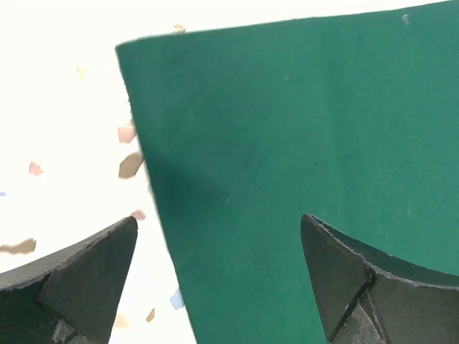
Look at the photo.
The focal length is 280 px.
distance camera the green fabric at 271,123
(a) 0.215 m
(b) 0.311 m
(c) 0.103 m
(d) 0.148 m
(a) 0.215 m
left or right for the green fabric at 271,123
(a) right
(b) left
(a) right
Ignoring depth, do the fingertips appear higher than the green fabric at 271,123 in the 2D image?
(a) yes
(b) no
(b) no
